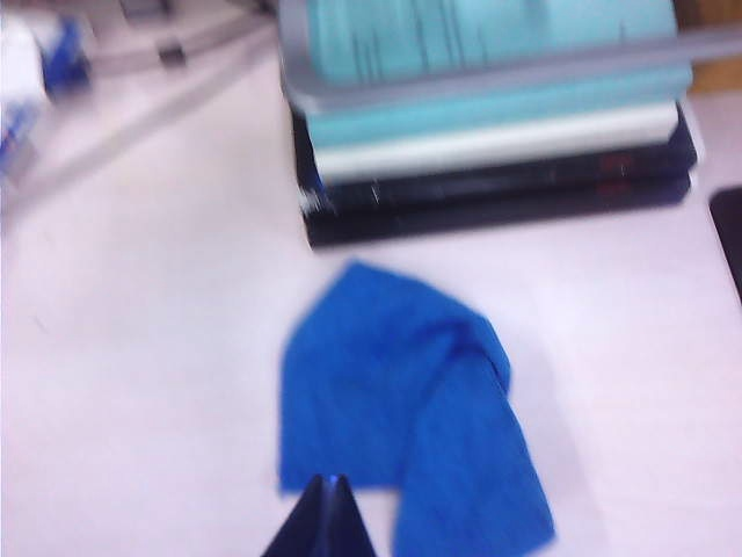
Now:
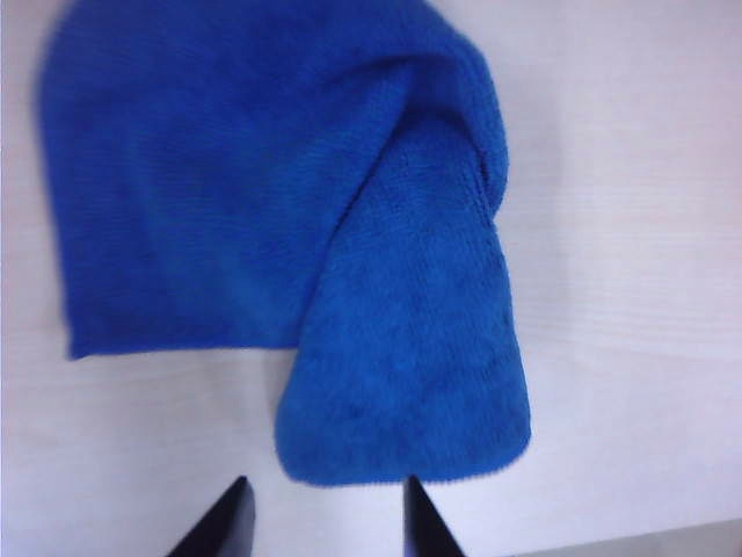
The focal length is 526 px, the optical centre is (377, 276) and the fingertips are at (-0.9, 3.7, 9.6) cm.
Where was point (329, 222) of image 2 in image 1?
[419, 402]
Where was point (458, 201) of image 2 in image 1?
[484, 386]
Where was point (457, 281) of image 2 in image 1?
[489, 426]
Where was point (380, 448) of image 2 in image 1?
[455, 538]
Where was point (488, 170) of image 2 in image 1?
[498, 371]
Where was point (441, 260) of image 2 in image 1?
[479, 416]
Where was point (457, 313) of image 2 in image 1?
[491, 445]
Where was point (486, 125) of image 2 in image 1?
[493, 349]
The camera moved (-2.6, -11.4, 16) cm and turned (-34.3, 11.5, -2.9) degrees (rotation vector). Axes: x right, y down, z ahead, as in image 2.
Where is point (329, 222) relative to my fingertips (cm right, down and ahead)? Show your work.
Match in image 1: (419, 402)
Lens distortion: small
With the camera's turn undone = (419, 402) rotated by (34.3, -11.5, 2.9) degrees = (311, 74)
Disparity in y = 74 − 222 = -148 px
Pixels from centre = 74 − 276 = -202 px
Depth = (focal length × move down − pixels from centre × move ahead) / disparity = (526 × (-11.4) − (-202) × 16) / (-148) = (-5996.4 − (-3232)) / (-148) = -2764.4 / (-148) = 18.7 cm
Right of the camera = (x − centre x) × depth / focal length = (329 − 377) × 18.7 / 526 = -1.7 cm
Down from the camera = (y − centre y) × depth / focal length = (222 − 276) × 18.7 / 526 = -1.9 cm
Offset = (right, down, depth) − fingertips = (-1.7, -1.9, 18.7) − (-0.9, 3.7, 9.6) = (-0.8, -5.6, 9.1) cm
Would closing now pinch that exact spot? no
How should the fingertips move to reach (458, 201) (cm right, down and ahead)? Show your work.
Match in image 1: (484, 386)
Lens distortion: small
With the camera's turn undone = (484, 386) rotated by (34.3, -11.5, 2.9) degrees = (379, 61)
Disparity in y = 61 − 201 = -140 px
Pixels from centre = 61 − 276 = -215 px
Depth = (focal length × move down − pixels from centre × move ahead) / disparity = (526 × (-11.4) − (-215) × 16) / (-140) = (-5996.4 − (-3440)) / (-140) = -2556.4 / (-140) = 18.3 cm
Right of the camera = (x − centre x) × depth / focal length = (458 − 377) × 18.3 / 526 = 2.8 cm
Down from the camera = (y − centre y) × depth / focal length = (201 − 276) × 18.3 / 526 = -2.6 cm
Offset = (right, down, depth) − fingertips = (2.8, -2.6, 18.3) − (-0.9, 3.7, 9.6) = (3.7, -6.3, 8.7) cm
Would closing now pinch that exact spot? no
